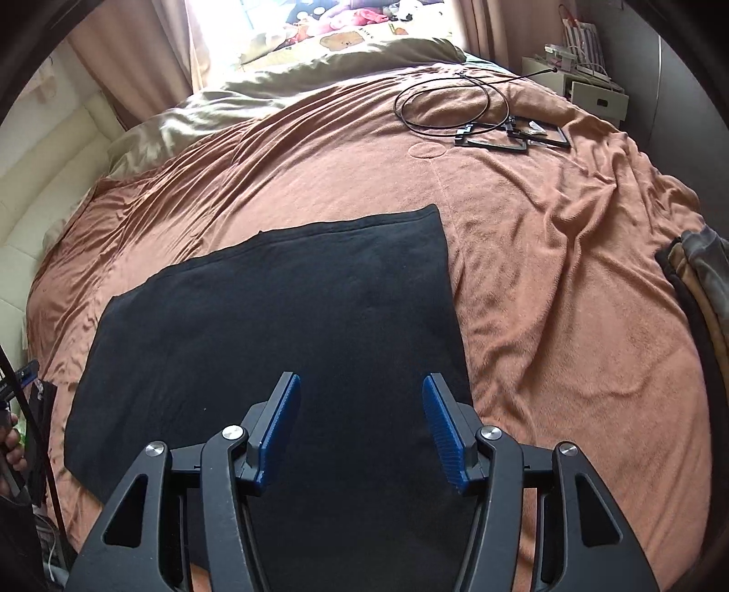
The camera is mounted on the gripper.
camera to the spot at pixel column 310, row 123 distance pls 45.2 centimeters or so.
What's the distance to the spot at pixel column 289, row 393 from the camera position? The camera is 10.5 centimeters from the spot at pixel column 289, row 393.
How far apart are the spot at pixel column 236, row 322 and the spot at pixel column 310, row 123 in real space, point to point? It's about 40.4 centimeters.
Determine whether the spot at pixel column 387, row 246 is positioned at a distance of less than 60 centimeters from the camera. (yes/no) Yes.
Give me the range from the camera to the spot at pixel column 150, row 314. Somewhere near 30.4 centimeters.
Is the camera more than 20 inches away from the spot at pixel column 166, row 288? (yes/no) No.
